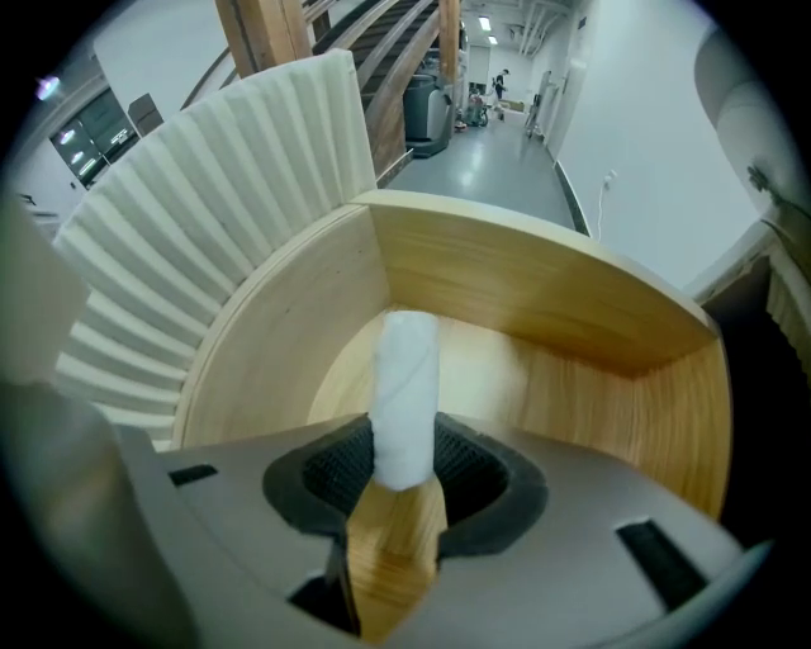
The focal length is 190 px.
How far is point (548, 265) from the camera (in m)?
0.08
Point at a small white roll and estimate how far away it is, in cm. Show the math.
Pixel: (407, 359)
Edge pixels: (374, 398), (437, 403)
Size in the image = √((437 - 374)² + (403 - 398)²) = 63 px
True size ≈ 3.2 cm
Depth = focal length · true size / size in the image = 190 · 3.2 / 63 = 9.7 cm
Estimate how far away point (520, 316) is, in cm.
12.7
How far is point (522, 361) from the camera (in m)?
0.14
